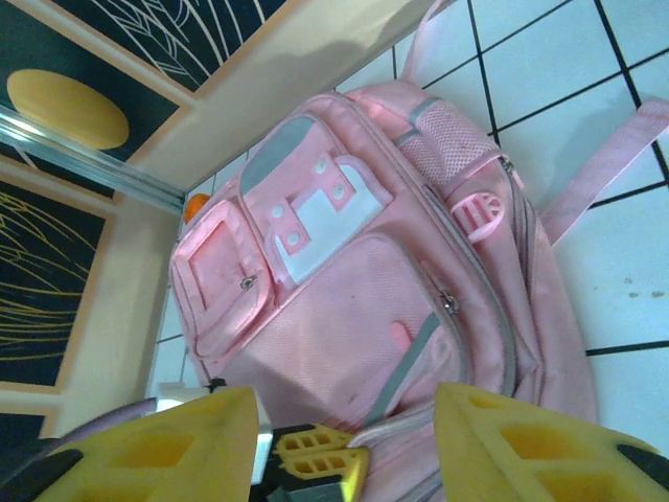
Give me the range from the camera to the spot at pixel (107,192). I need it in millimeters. Roughly 797 millimeters
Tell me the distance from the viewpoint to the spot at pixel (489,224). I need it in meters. Roughly 0.287 meters
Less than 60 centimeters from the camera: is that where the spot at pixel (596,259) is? Yes
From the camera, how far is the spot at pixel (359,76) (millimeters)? Roughly 543 millimeters
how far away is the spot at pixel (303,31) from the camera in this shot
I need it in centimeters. Roughly 53.9 centimeters
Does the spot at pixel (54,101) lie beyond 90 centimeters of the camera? No
